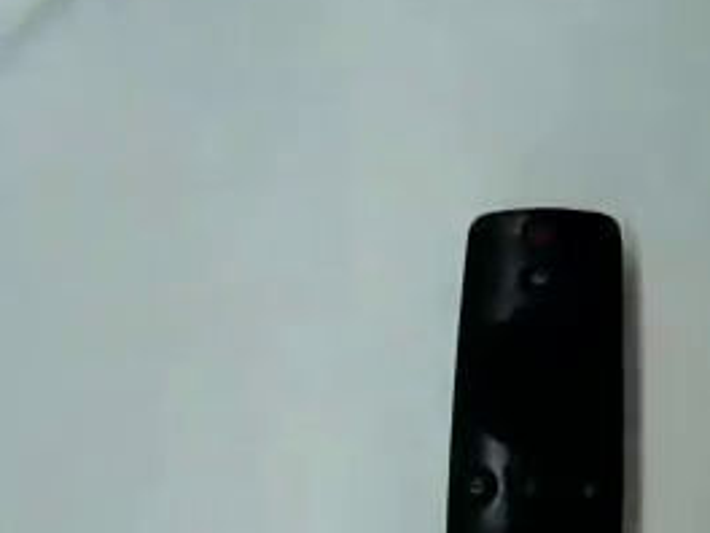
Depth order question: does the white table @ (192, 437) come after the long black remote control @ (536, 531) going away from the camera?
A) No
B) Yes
B) Yes
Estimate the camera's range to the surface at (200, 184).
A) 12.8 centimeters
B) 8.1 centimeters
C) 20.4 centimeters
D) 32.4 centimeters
C) 20.4 centimeters
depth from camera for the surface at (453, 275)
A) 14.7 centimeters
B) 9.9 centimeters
A) 14.7 centimeters
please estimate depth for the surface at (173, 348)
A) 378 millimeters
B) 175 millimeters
B) 175 millimeters
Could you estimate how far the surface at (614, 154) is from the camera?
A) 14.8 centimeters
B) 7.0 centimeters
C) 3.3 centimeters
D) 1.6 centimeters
A) 14.8 centimeters
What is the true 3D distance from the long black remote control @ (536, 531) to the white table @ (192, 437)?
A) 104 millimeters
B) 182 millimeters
A) 104 millimeters
